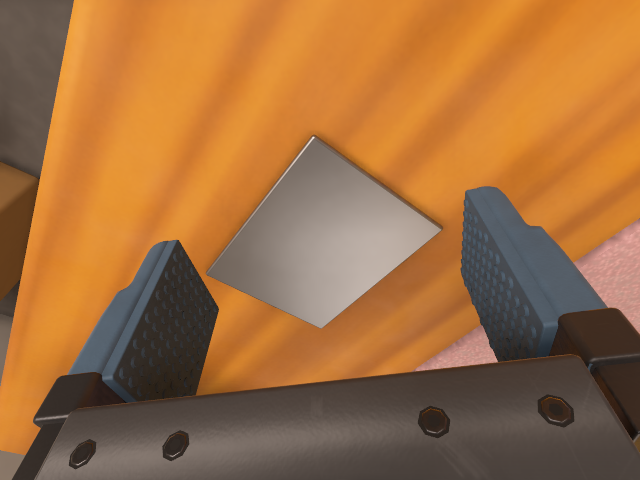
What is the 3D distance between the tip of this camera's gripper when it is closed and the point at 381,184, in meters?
0.05

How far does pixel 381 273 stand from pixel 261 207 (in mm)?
74

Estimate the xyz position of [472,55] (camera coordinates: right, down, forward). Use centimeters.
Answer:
(5.5, -6.7, 13.2)

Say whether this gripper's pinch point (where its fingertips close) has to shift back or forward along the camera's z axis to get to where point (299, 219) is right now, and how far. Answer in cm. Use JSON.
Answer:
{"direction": "forward", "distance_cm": 4.4}

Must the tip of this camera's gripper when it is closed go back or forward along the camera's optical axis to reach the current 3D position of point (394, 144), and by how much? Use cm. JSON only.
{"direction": "forward", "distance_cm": 2.3}

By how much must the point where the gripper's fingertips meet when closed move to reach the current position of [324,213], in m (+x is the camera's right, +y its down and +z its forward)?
(0.000, -0.019, 0.041)

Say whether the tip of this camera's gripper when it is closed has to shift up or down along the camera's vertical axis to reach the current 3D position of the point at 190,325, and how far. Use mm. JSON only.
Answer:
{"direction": "down", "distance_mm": 23}

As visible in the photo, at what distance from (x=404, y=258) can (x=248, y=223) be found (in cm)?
8.2

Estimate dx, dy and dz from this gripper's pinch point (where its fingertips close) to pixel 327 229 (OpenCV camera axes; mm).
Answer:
(2, -11, 48)

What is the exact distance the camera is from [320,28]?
127 millimetres

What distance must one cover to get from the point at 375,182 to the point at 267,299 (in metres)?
0.10

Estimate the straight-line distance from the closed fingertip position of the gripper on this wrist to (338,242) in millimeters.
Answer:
53

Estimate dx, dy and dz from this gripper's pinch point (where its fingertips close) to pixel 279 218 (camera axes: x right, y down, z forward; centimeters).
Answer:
(-2.1, -1.6, 4.3)

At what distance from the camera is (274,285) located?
204 millimetres

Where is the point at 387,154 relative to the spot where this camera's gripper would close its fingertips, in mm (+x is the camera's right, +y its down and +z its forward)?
(27, -43, 26)

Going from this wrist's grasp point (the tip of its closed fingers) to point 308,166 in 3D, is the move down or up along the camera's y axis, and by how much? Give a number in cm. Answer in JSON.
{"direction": "up", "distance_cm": 3.8}

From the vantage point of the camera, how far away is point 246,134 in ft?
0.50

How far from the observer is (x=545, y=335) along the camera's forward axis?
7.5cm

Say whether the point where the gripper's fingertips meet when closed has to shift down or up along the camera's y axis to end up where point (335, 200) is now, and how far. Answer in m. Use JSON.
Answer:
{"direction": "up", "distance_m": 0.024}

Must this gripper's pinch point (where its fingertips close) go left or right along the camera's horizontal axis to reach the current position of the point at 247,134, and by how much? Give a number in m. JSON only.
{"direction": "left", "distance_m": 0.032}
